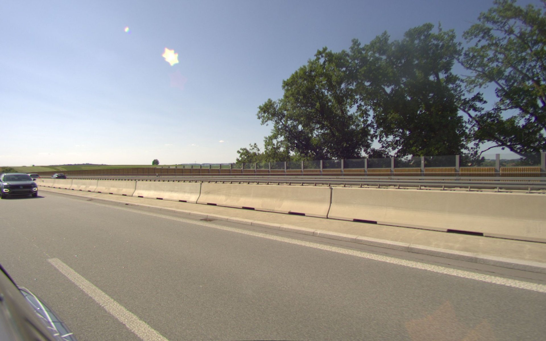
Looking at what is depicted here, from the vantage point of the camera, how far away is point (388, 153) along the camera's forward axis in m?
30.6

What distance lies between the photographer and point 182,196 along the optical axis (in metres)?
12.3

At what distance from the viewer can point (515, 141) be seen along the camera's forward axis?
26.3 metres

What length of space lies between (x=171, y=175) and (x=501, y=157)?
3657 cm

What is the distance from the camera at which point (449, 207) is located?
19.1ft

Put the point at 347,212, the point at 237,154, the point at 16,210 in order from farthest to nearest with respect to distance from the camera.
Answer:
the point at 237,154
the point at 16,210
the point at 347,212

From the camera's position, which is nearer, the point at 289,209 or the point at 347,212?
the point at 347,212

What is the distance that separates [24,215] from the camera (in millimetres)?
10395

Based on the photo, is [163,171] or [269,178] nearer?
[269,178]

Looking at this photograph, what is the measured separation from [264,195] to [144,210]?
18.2 feet

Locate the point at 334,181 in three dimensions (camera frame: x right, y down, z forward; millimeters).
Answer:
(5145, 902, 22217)

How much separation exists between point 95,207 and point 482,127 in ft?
110

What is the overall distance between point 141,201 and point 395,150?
28778mm

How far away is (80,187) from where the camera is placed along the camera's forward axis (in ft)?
71.8

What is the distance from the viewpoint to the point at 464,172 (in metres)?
17.8

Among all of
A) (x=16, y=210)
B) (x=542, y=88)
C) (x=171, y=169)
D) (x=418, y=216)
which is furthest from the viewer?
(x=171, y=169)

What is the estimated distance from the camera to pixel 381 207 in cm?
670

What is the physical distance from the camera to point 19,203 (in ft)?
49.3

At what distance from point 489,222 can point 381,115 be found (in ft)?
84.5

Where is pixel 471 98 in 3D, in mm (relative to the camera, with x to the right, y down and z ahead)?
(20706, -7075, 28959)

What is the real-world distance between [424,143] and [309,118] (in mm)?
10388

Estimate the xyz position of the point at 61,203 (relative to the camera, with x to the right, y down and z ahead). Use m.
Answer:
(-11.01, 1.75, 15.04)

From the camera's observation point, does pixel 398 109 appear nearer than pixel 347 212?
No
